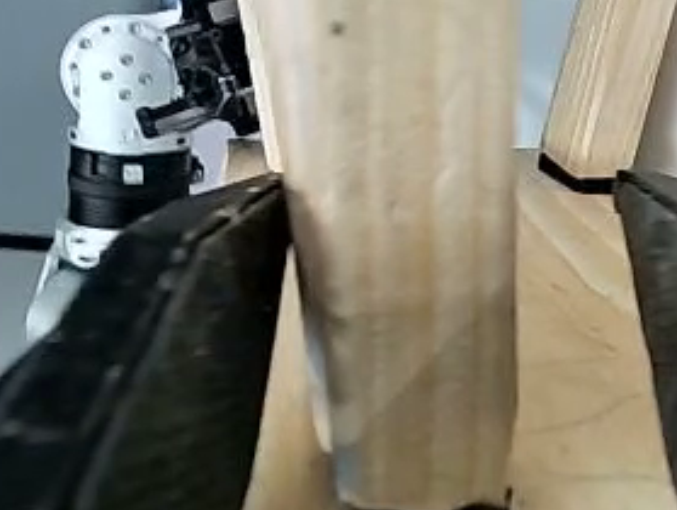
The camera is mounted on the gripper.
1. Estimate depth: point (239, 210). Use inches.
3.4 inches
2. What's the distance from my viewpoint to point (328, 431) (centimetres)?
9.8 centimetres
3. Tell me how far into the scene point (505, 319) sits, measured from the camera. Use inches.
3.4 inches
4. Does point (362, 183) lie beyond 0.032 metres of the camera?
yes
